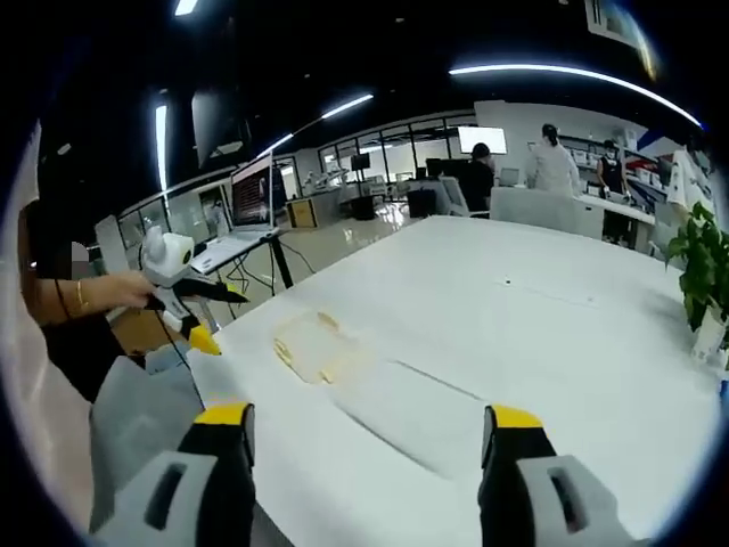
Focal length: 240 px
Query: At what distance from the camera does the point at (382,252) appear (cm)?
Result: The depth is 77.5cm.
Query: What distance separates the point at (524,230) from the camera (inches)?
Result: 31.6in from the camera.
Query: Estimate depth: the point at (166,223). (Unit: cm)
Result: It's 387.5cm away.
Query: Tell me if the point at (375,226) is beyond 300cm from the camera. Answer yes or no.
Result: yes
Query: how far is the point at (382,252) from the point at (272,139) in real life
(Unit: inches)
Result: Looks like 223.4in.
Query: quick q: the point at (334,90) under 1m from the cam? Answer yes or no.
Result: no
